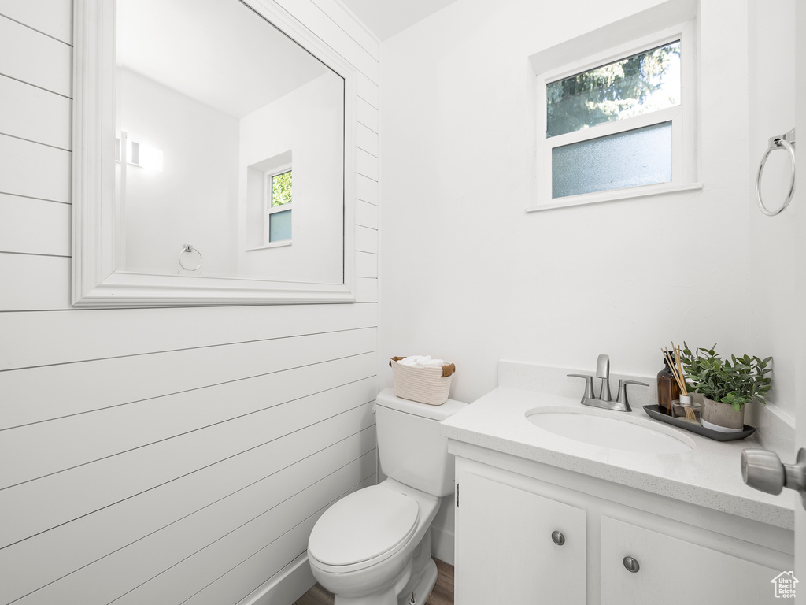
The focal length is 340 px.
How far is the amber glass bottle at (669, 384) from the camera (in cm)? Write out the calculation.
Edges: (665, 360), (668, 415)
Physical size ≈ 17.8 cm
Size in pixels = √((668 − 665)² + (415 − 360)²) = 55 px
Depth = focal length × physical size ÷ size in pixels = 340 × 17.8 ÷ 55 = 110.0 cm
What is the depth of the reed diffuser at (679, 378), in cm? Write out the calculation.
Edges: (672, 343), (687, 420)
Physical size ≈ 24.7 cm
Size in pixels = √((687 − 672)² + (420 − 343)²) = 78 px
Depth = focal length × physical size ÷ size in pixels = 340 × 24.7 ÷ 78 = 107.7 cm
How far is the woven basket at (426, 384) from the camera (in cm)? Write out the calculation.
Edges: (389, 363), (455, 371)
Physical size ≈ 28.7 cm
Size in pixels = √((455 − 389)² + (371 − 363)²) = 66 px
Depth = focal length × physical size ÷ size in pixels = 340 × 28.7 ÷ 66 = 147.8 cm
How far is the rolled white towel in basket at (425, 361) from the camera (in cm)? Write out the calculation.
Edges: (398, 361), (444, 362)
Physical size ≈ 21.3 cm
Size in pixels = √((444 − 398)² + (362 − 361)²) = 46 px
Depth = focal length × physical size ÷ size in pixels = 340 × 21.3 ÷ 46 = 157.4 cm
